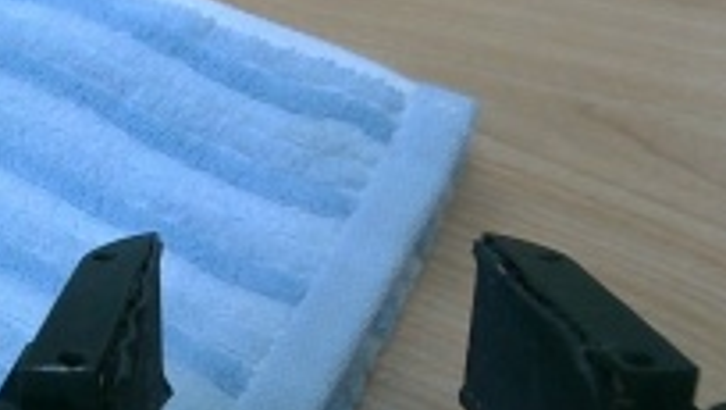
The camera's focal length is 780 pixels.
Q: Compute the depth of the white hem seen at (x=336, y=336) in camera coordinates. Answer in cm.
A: 12.1
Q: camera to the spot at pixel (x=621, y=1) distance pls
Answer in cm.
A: 19.1
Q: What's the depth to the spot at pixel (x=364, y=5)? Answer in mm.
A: 191
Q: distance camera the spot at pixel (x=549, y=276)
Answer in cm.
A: 9.0
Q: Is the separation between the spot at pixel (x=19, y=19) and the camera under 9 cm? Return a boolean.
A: False
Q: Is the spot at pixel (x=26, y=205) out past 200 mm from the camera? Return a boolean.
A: False
